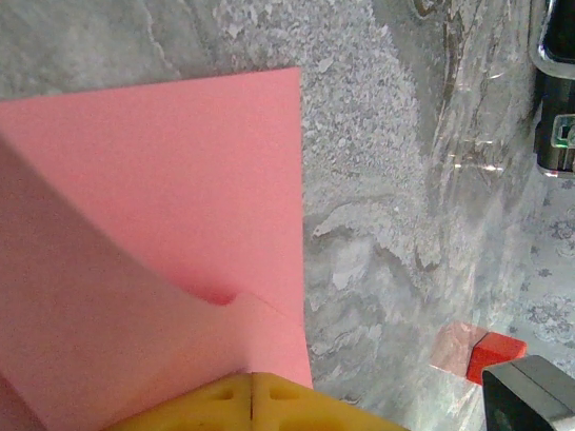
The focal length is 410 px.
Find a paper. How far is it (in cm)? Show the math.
Position in the image: (176, 176)
Edges: (96, 92), (110, 422)
Size in the image = sqrt((110 - 96)**2 + (422 - 92)**2) = 330 px
True size ~ 5.1 cm
Depth = focal length * true size / size in the image = 410 * 5.1 / 330 = 6.3 cm
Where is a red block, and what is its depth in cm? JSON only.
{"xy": [496, 348], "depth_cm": 33.0}
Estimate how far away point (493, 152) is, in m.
0.229
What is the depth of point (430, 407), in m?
0.258
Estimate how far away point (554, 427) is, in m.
0.137
